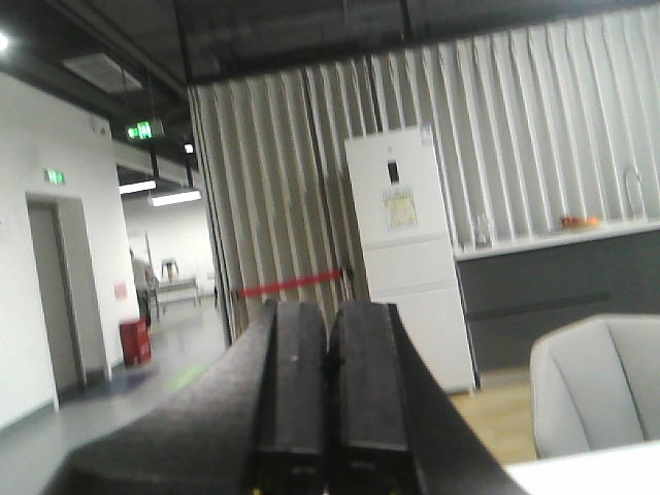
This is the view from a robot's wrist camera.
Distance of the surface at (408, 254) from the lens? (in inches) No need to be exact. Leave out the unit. 131
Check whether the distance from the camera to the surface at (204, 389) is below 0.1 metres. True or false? True.
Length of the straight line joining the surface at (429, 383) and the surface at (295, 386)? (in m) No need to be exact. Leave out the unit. 0.02
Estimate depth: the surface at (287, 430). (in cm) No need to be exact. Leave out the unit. 7
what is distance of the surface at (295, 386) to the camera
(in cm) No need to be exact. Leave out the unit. 9
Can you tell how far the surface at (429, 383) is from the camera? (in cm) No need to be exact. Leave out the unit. 9
